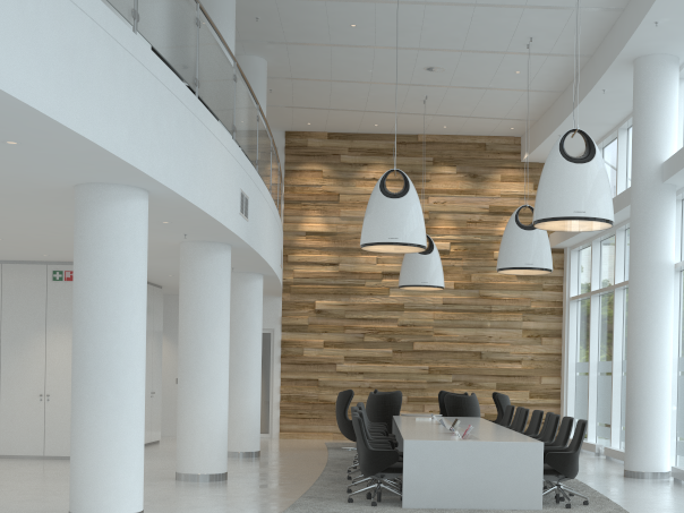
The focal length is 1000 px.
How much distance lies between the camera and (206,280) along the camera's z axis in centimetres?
1318

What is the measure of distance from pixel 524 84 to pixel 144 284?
10703mm

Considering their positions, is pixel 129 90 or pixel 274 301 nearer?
pixel 129 90

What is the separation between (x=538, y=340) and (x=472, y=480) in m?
11.6

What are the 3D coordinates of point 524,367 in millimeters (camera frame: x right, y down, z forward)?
(3987, 2400, 21614)

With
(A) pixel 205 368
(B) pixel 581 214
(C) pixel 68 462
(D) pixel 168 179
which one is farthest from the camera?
(C) pixel 68 462

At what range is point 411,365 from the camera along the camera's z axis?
2180 centimetres

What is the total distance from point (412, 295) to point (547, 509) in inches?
461

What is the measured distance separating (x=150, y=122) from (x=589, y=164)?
4.53 metres

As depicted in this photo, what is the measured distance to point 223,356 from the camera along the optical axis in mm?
13214

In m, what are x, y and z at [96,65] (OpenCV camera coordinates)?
(-1.81, -1.40, 7.90)

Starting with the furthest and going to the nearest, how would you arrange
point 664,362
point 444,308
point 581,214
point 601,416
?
point 444,308 > point 601,416 > point 664,362 > point 581,214

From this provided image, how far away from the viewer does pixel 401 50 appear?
55.2ft

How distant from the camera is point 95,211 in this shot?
9.39 m

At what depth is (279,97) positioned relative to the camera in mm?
19977

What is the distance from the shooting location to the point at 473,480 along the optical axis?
10416 millimetres

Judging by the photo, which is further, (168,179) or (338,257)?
(338,257)

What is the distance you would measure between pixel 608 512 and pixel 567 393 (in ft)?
36.5

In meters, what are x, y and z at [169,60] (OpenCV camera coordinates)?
(-1.58, -1.79, 9.79)

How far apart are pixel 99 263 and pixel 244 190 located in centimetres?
397

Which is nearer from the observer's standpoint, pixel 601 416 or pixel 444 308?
pixel 601 416

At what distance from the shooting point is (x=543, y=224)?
428 inches

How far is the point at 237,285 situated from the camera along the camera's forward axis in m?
17.0
